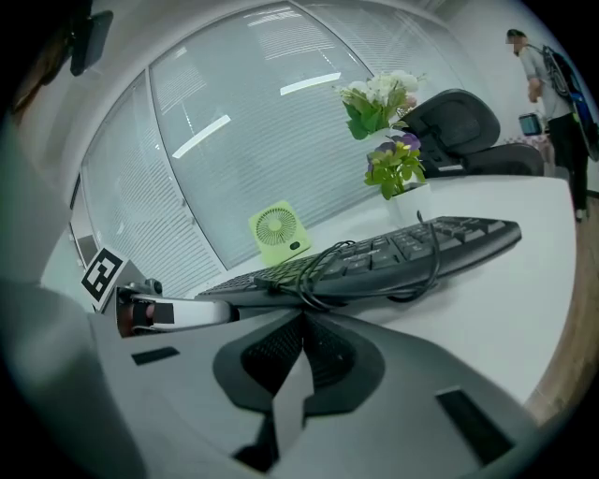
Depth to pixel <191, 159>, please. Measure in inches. 18.6 in
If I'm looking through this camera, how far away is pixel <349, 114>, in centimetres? 29.6 cm
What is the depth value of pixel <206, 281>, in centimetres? 59.5 cm
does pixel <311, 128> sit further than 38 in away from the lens no
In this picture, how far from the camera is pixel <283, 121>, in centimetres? 47.0 cm
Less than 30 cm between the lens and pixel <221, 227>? no
